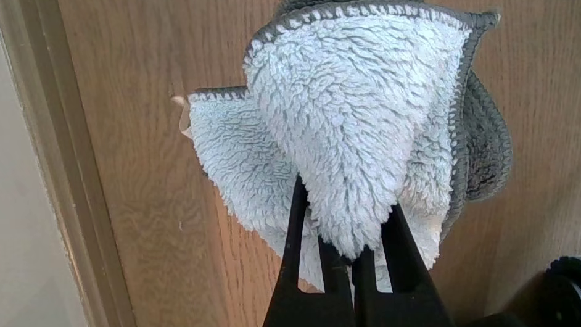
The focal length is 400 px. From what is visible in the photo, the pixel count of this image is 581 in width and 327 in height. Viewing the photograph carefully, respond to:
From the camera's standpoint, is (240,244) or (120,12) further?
(240,244)

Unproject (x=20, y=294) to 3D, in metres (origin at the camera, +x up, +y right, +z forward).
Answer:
(-0.133, -0.274, 0.405)

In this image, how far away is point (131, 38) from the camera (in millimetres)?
437

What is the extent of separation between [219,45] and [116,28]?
4.22 inches

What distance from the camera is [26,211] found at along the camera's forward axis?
41.0 cm

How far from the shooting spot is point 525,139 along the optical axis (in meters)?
0.455

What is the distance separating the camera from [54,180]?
446mm

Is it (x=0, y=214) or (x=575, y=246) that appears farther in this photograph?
(x=575, y=246)

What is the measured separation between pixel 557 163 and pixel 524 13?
18.2 cm

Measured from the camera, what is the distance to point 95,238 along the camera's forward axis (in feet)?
1.667

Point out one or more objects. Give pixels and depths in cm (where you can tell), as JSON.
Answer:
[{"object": "cloth", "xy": [343, 129]}, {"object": "baseboard", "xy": [65, 179], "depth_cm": 45.9}]

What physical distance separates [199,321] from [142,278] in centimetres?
10.7

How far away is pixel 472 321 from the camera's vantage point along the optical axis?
0.517 meters

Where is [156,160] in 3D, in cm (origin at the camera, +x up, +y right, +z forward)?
(0.3, -16.1, 49.3)

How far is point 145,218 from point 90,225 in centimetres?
6.5

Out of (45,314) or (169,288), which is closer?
(45,314)

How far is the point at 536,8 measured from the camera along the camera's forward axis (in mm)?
408

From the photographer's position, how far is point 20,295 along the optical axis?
1.330ft
